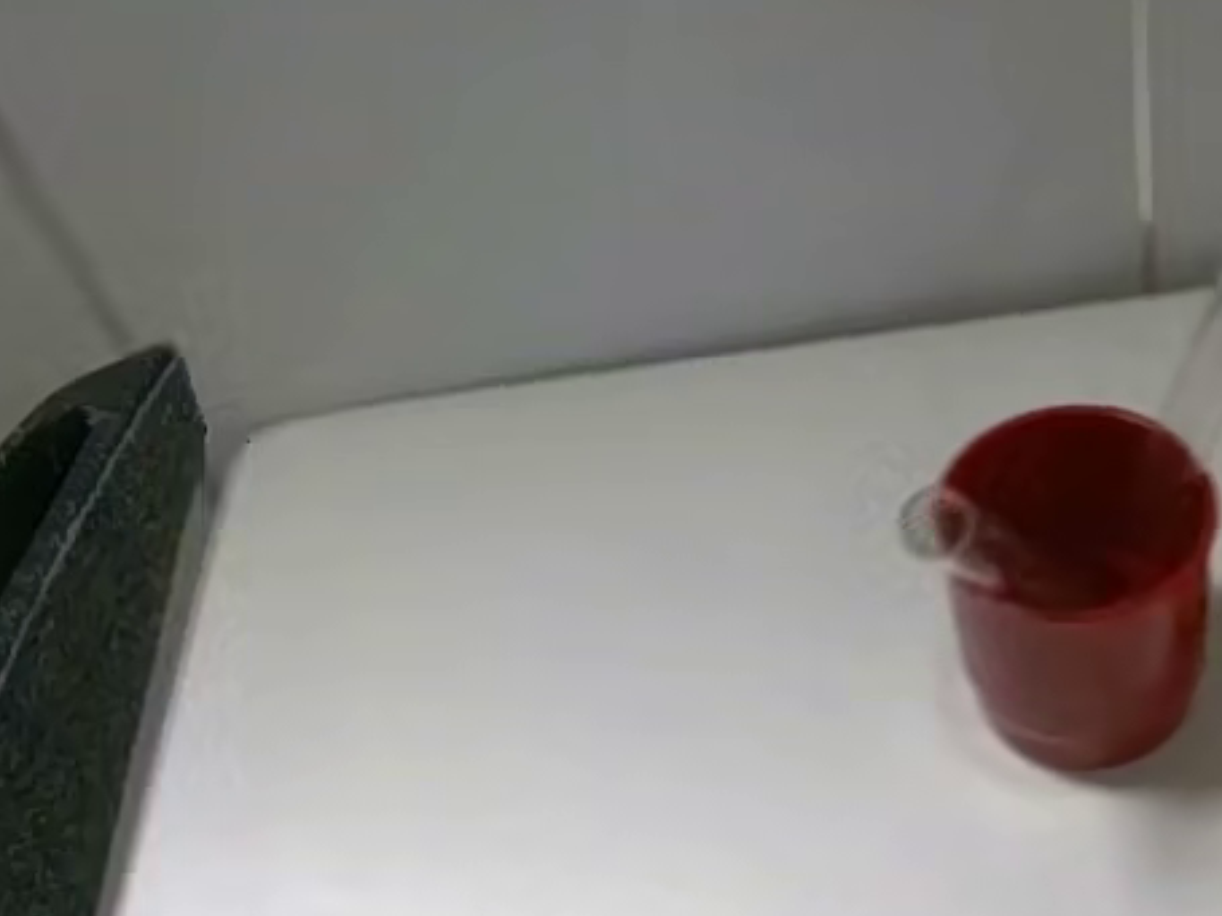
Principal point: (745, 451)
**Question:** x, y, z in inches of the dark red cup relative to the camera (x forward, y right, z down)?
**Answer:** (21.8, 4.3, 0.8)

